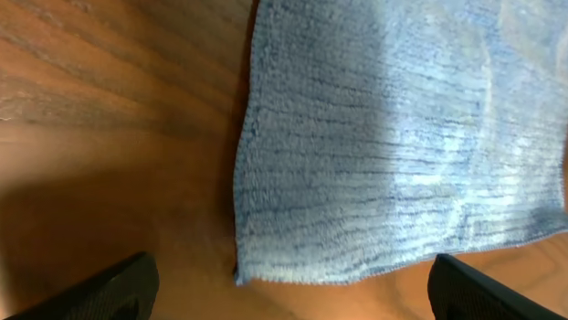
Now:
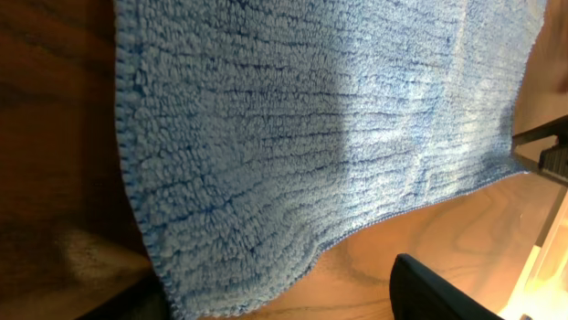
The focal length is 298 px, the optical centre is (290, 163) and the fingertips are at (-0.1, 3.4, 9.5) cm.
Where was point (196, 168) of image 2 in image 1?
[272, 183]
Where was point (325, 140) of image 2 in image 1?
[374, 177]
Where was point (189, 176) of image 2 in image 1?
[268, 187]
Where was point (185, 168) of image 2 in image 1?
[267, 182]
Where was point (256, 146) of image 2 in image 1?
[324, 176]
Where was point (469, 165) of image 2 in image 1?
[517, 218]
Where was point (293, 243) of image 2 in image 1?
[336, 258]
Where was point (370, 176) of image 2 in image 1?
[414, 213]
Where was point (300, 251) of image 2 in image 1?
[341, 266]
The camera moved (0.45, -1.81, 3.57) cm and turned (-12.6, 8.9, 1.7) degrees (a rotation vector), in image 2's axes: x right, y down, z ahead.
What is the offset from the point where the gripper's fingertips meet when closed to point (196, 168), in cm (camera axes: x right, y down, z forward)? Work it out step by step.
Same point in image 1: (272, 183)
Lens distortion: small
Corrected for the turn = (272, 183) rotated by (12.6, -8.9, -1.7) degrees = (224, 118)
Disparity in y = 118 − 168 = -50 px
Pixels from centre = 118 − 163 = -45 px
Depth = (focal length × move down − pixels from centre × move ahead) ÷ disparity = (298 × (-1.81) − (-45) × 3.57) ÷ (-50) = (-539.38 − (-160.65)) ÷ (-50) = -378.73 ÷ (-50) = 7.6 cm
Right of the camera = (x − centre x) × depth ÷ focal length = (196 − 290) × 7.6 ÷ 298 = -2.4 cm
Down from the camera = (y − centre y) × depth ÷ focal length = (168 − 163) × 7.6 ÷ 298 = 0.1 cm
From the fingertips = (right, down, depth) − fingertips = (-2.4, 0.1, 7.6) − (-0.1, 3.4, 9.5) = (-2.3, -3.3, -1.9) cm
Between the fingers? no
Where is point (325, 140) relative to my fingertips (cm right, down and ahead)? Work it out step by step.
Same point in image 1: (374, 177)
Lens distortion: small
Corrected for the turn = (374, 177) rotated by (12.6, -8.9, -1.7) degrees = (326, 110)
Disparity in y = 110 − 140 = -30 px
Pixels from centre = 110 − 163 = -53 px
Depth = (focal length × move down − pixels from centre × move ahead) ÷ disparity = (298 × (-1.81) − (-53) × 3.57) ÷ (-30) = (-539.38 − (-189.21)) ÷ (-30) = -350.17 ÷ (-30) = 11.7 cm
Right of the camera = (x − centre x) × depth ÷ focal length = (325 − 290) × 11.7 ÷ 298 = 1.4 cm
Down from the camera = (y − centre y) × depth ÷ focal length = (140 − 163) × 11.7 ÷ 298 = -0.9 cm
From the fingertips = (right, down, depth) − fingertips = (1.4, -0.9, 11.7) − (-0.1, 3.4, 9.5) = (1.5, -4.3, 2.2) cm
Between the fingers? no
